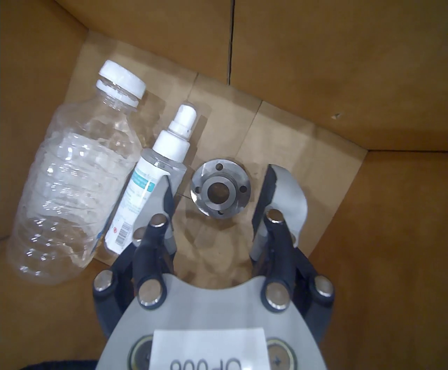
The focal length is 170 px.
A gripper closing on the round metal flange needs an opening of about 5.4 cm.
